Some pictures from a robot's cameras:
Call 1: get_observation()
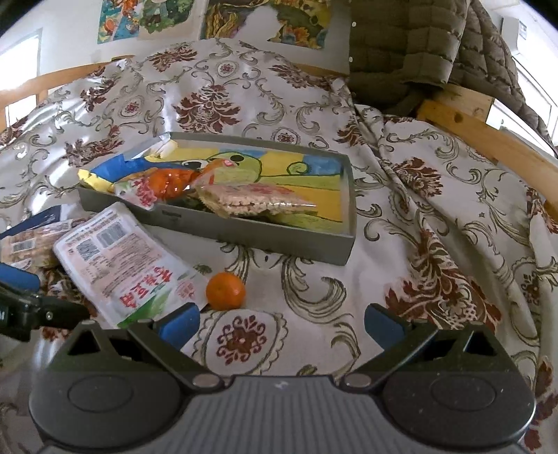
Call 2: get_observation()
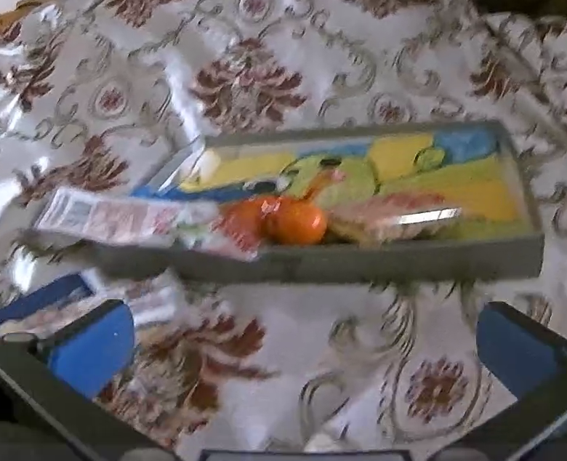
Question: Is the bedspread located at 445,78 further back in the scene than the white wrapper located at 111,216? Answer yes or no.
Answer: Yes.

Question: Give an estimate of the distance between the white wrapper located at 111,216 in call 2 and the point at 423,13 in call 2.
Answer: Somewhere around 601 millimetres.

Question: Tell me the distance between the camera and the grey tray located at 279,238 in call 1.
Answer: Roughly 239 millimetres.

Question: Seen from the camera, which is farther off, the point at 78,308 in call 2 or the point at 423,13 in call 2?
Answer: The point at 423,13 in call 2, it's more distant.

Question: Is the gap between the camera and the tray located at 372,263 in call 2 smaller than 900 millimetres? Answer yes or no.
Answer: Yes.

